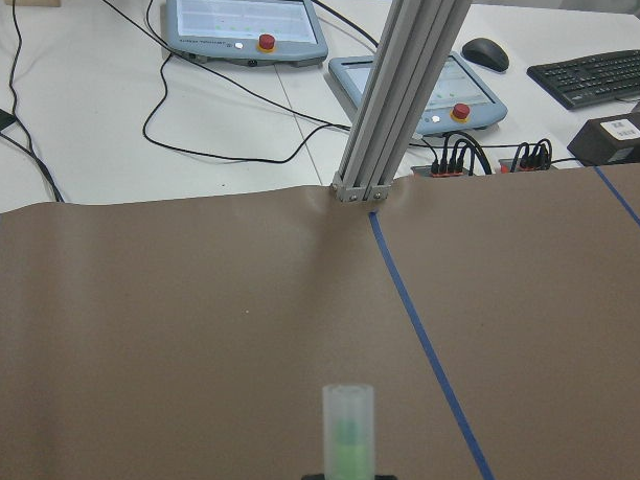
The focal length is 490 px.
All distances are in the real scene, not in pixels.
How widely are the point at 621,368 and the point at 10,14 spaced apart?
1095 millimetres

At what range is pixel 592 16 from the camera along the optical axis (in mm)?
1390

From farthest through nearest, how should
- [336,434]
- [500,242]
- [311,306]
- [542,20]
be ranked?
1. [542,20]
2. [500,242]
3. [311,306]
4. [336,434]

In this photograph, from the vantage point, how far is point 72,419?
386mm

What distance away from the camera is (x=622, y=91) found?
110.2 centimetres

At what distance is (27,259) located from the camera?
46.2 centimetres

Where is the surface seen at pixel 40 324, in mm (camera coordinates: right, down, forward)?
(-248, 75, 427)

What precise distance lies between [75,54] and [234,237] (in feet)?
1.802

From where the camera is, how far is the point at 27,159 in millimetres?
672

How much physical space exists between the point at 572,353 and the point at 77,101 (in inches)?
30.53

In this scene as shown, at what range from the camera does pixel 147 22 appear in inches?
36.73

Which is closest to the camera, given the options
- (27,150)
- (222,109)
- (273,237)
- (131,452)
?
(131,452)

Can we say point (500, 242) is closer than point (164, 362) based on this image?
No

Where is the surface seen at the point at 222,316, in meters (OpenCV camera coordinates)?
(-0.094, 0.074, 0.468)

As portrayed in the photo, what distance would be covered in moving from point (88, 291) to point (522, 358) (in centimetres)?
44.0

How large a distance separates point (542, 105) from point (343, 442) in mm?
1056

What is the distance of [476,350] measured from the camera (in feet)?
1.646

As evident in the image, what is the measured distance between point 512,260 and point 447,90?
0.468 m

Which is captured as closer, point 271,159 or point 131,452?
point 131,452

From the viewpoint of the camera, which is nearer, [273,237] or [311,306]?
[311,306]

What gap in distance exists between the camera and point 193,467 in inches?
15.05

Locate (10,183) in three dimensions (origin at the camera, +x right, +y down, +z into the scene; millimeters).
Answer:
(-412, -75, 642)

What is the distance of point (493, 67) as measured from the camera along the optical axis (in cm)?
108.0
